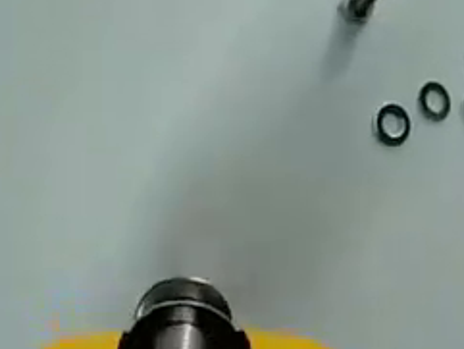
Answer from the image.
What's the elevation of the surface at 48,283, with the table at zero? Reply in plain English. Relative to the table, the height of the surface at 48,283 is 0.0 centimeters.
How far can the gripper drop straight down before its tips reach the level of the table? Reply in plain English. The tool tip's height over the table is 4.4 centimeters.
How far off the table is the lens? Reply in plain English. The lens's height over the table is 17.2 centimeters.
